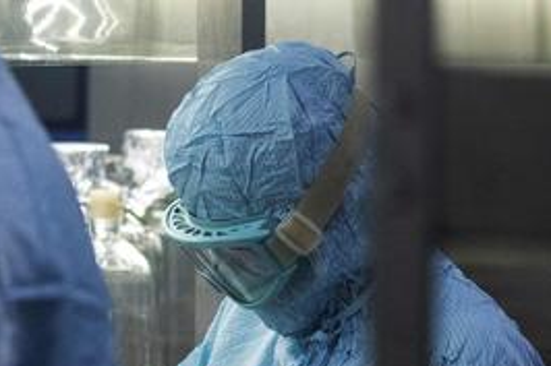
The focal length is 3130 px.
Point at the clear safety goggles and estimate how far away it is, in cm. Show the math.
Pixel: (276, 234)
Endpoints: (206, 280), (371, 118)
Size in the image = √((371 - 206)² + (280 - 118)²) = 231 px
True size ≈ 23.7 cm
Distance from the camera = focal length · true size / size in the image = 3130 · 23.7 / 231 = 321.1 cm
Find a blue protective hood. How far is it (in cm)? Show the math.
Pixel: (274, 166)
Endpoints: (237, 58), (330, 325)
Size in the image = √((330 - 237)² + (325 - 58)²) = 283 px
True size ≈ 29.1 cm
Distance from the camera = focal length · true size / size in the image = 3130 · 29.1 / 283 = 321.8 cm
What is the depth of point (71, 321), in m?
2.370
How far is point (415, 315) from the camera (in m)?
2.031
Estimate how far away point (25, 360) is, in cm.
235.5
